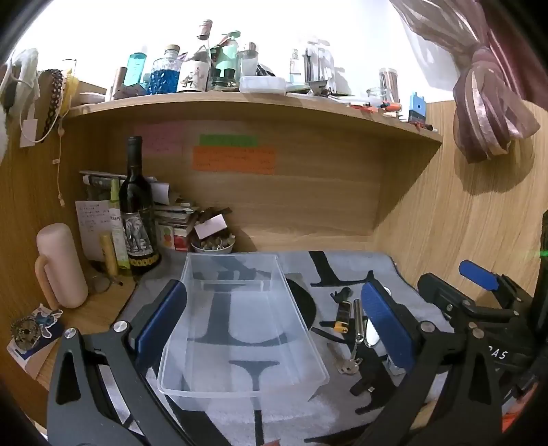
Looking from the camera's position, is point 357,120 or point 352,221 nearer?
point 357,120

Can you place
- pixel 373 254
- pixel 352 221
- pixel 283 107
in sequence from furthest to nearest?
pixel 352 221, pixel 373 254, pixel 283 107

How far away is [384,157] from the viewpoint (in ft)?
1.765

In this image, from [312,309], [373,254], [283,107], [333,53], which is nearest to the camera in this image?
[283,107]

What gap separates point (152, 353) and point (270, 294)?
343 mm

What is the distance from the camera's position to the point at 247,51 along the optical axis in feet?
1.040

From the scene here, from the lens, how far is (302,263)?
0.506 metres

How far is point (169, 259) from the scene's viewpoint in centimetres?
41.6

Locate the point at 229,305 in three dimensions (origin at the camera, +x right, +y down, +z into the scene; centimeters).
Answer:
(-8.0, 14.6, 34.6)

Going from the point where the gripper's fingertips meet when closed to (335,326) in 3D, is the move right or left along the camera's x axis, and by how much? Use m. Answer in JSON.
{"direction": "right", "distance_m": 0.101}

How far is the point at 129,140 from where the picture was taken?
0.944 feet

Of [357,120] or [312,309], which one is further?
[312,309]

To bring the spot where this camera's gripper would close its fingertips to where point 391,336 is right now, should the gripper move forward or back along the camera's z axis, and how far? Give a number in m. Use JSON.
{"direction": "back", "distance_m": 0.060}

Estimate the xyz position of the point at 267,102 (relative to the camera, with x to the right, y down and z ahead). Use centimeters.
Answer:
(-1.0, -17.2, 26.9)

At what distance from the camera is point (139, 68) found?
0.285 metres

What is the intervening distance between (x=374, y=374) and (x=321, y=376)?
0.405 feet

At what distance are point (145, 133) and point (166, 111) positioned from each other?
185 millimetres

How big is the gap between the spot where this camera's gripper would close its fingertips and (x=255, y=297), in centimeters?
27.0

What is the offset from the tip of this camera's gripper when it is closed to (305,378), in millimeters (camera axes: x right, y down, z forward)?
(38, 152, 69)

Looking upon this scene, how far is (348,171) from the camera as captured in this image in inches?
21.38

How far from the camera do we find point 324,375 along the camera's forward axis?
0.528ft

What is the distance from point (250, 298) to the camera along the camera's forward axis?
37.1cm

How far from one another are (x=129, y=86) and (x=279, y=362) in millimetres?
502

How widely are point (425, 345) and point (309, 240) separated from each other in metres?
0.548

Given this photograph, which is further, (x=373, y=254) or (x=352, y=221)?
(x=352, y=221)

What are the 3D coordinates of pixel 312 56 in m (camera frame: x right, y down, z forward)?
(0.091, -0.397, 0.385)

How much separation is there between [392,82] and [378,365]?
24.54 inches
